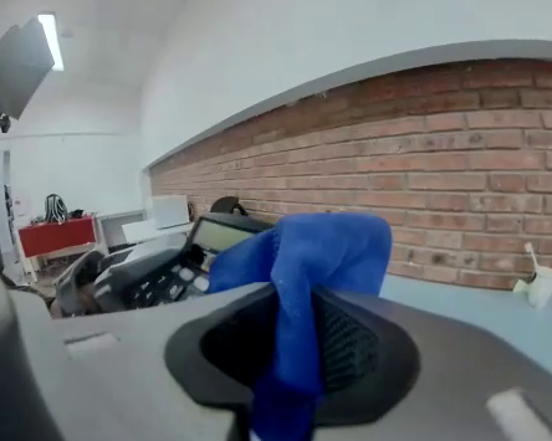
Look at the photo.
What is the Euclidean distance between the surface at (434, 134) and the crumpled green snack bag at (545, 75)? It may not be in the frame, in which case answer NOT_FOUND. NOT_FOUND
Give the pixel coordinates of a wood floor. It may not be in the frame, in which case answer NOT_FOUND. NOT_FOUND
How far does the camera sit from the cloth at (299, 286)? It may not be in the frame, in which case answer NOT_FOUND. About 10 centimetres.
